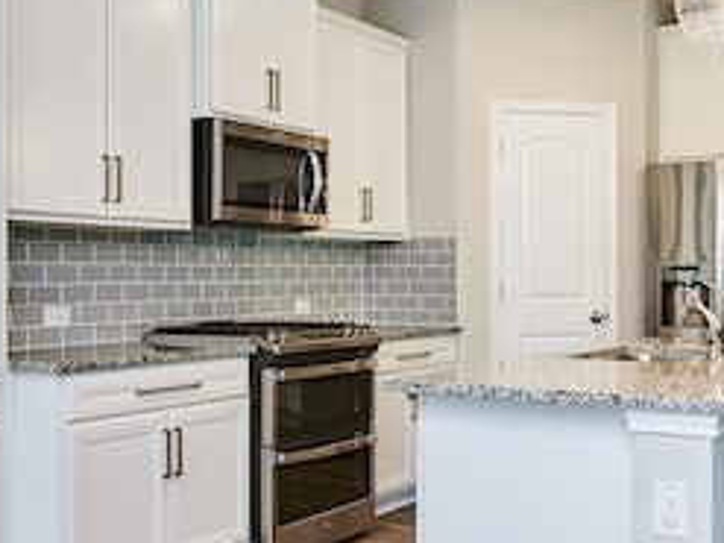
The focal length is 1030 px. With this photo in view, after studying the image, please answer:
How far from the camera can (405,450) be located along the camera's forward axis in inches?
196

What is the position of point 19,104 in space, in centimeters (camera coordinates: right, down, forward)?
(-113, -54, 344)

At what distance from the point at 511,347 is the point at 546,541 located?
9.78 feet

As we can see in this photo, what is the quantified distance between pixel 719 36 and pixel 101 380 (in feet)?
6.99

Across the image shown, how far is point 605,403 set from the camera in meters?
2.22

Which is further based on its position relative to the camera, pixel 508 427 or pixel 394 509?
pixel 394 509

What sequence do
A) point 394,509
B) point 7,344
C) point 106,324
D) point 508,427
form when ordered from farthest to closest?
point 394,509 > point 106,324 > point 7,344 > point 508,427

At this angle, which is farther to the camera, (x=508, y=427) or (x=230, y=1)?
(x=230, y=1)

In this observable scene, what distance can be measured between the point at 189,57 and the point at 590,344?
2615 mm

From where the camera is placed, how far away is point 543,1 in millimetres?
5483

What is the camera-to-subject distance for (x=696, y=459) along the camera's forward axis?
7.04 feet

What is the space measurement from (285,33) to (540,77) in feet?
5.15

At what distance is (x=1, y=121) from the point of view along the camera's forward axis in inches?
127

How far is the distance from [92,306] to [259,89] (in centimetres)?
114

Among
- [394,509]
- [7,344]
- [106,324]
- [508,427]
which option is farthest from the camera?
[394,509]

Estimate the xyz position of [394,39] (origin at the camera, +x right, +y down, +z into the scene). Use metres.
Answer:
(0.17, -1.19, 5.40)

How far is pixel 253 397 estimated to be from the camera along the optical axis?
3968mm

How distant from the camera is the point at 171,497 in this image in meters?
3.59

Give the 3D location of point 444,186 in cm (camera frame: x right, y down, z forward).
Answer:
(43, -44, 541)

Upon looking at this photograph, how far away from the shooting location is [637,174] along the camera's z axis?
559 centimetres

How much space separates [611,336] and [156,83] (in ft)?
9.12

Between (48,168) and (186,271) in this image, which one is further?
(186,271)

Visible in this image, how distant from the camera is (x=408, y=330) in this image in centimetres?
502
